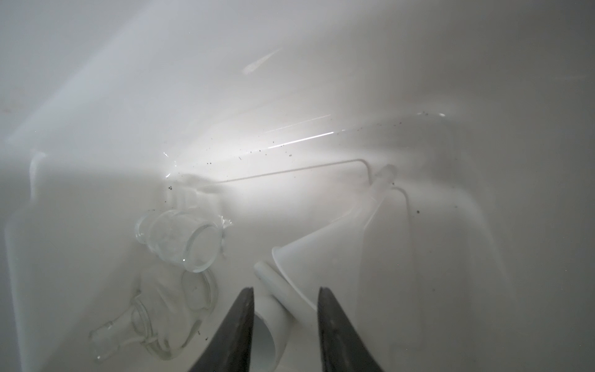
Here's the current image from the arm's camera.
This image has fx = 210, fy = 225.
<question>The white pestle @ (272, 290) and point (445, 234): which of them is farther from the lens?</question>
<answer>white pestle @ (272, 290)</answer>
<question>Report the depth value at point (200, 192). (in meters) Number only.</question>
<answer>0.216</answer>
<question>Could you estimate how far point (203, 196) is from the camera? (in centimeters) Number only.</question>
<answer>21.5</answer>
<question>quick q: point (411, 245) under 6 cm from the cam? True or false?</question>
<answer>False</answer>
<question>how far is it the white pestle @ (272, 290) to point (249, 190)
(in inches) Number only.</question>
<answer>3.3</answer>
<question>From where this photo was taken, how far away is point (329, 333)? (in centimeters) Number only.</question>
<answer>7.6</answer>
